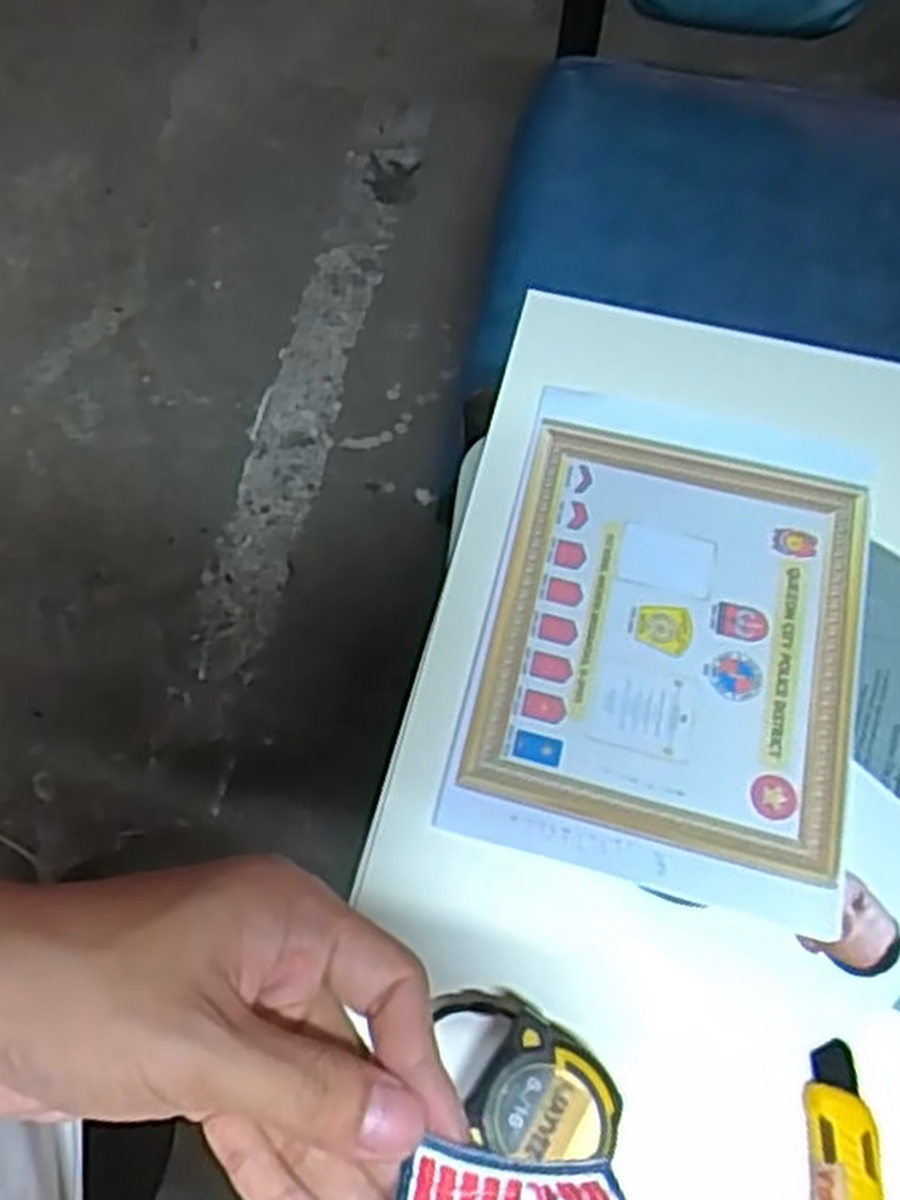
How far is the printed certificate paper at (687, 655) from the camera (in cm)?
62.1
